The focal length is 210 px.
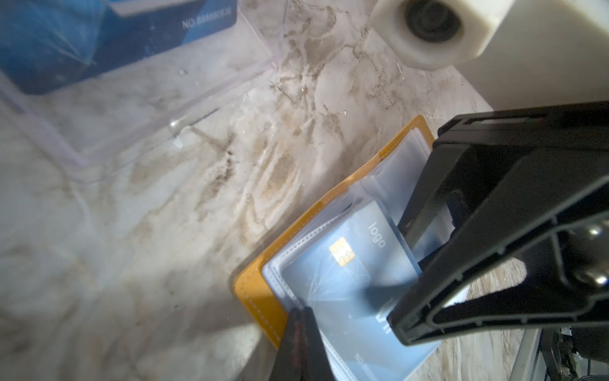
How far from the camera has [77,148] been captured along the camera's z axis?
0.071 meters

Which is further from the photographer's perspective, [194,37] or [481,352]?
[481,352]

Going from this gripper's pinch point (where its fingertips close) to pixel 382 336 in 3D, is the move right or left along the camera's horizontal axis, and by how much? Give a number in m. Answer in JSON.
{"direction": "right", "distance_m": 0.039}

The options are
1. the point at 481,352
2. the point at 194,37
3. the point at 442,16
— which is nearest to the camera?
the point at 442,16

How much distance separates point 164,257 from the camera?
7.9 cm

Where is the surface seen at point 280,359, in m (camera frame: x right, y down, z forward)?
(-0.006, 0.046, 0.067)

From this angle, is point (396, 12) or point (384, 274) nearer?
point (396, 12)

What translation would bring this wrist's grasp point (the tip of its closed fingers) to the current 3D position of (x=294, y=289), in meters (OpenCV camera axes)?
(-0.002, -0.014, 0.000)

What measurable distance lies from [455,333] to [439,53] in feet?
0.323

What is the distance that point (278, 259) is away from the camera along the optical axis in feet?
0.312

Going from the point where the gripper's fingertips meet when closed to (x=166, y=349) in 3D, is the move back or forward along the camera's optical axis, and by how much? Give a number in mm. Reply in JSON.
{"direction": "back", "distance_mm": 20}

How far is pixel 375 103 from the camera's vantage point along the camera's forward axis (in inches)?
6.92

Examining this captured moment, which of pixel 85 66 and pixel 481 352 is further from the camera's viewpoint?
pixel 481 352

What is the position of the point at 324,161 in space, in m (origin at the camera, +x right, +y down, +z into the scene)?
(0.015, -0.022, 0.132)

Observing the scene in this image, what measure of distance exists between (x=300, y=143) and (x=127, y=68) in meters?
0.081

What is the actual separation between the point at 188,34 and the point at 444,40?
0.322 ft

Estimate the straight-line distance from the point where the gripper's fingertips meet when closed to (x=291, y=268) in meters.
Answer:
0.023

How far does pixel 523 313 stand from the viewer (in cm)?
8.2

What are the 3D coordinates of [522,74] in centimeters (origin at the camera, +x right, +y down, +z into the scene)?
(8.4, -4.4, 8.1)

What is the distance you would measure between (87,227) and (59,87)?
0.138ft

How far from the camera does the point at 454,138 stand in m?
0.110

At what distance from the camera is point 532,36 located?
6.5 centimetres

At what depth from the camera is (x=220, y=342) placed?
8.4 centimetres

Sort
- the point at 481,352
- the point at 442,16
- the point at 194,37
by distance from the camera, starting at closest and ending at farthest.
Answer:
the point at 442,16 → the point at 194,37 → the point at 481,352

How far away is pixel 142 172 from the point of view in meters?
0.080

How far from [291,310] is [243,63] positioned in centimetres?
11.5
